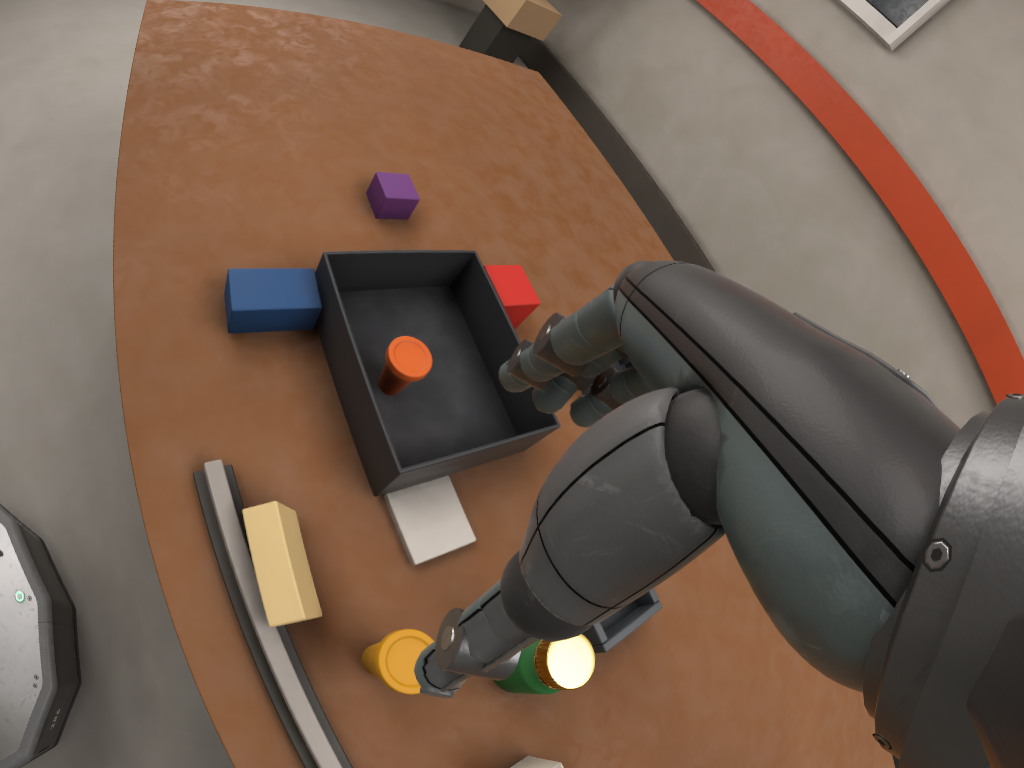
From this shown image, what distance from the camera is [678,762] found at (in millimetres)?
459

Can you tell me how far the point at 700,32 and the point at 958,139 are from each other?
1593 millimetres

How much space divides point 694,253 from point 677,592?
245.3 cm

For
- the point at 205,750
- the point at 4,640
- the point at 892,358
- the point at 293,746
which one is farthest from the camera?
the point at 892,358

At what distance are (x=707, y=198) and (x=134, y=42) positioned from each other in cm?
305.4

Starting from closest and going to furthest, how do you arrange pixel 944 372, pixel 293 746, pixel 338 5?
pixel 293 746, pixel 944 372, pixel 338 5

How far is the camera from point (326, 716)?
31.9 cm

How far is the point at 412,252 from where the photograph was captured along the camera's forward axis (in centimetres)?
51.8

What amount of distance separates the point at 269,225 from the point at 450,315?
24.1 cm

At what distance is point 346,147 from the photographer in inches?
25.47

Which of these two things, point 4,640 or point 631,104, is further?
point 631,104

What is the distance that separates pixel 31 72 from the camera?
1.081 metres

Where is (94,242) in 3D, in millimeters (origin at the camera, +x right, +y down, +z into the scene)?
(-1202, -407, 1071)

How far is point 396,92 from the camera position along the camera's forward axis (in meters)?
0.787

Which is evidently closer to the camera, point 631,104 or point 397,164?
point 397,164

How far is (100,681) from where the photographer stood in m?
0.671

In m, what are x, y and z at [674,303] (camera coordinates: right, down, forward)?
(0.036, -0.018, 0.107)

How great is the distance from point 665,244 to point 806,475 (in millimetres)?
2990

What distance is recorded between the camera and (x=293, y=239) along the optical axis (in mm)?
525

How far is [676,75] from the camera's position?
8.365 feet

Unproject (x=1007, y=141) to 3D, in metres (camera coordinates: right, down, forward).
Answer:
(2.231, -1.092, 1.300)

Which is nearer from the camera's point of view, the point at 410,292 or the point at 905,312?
the point at 410,292

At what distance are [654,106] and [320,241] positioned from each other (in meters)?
2.879
